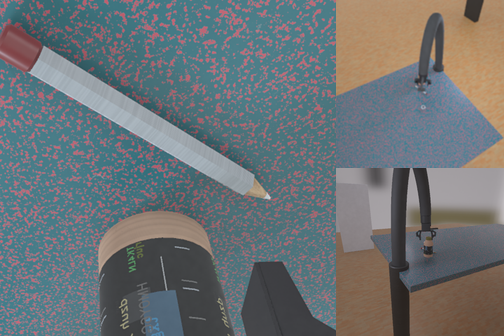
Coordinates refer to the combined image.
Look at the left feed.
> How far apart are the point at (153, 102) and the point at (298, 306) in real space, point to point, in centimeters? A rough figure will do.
9 cm
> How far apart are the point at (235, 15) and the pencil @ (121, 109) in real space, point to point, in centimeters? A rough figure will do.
5 cm
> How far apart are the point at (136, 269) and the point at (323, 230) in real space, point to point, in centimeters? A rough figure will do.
9 cm
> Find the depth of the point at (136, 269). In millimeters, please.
168 mm
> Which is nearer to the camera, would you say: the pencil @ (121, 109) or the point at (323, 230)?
the pencil @ (121, 109)
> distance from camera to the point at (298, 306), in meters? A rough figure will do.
0.09 m
